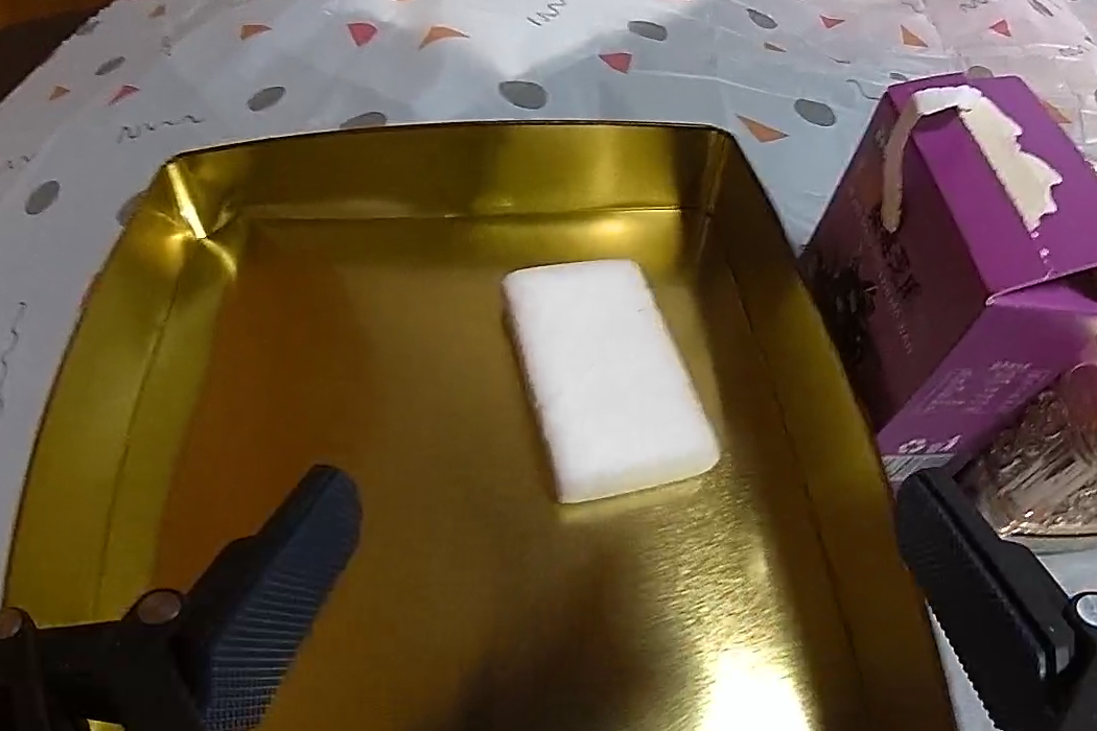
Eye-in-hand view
the gold metal tray distance to camera	170 mm
the white sponge block width estimate	54 mm
measured depth of the white sponge block	207 mm
viewer distance to the purple tissue box	165 mm
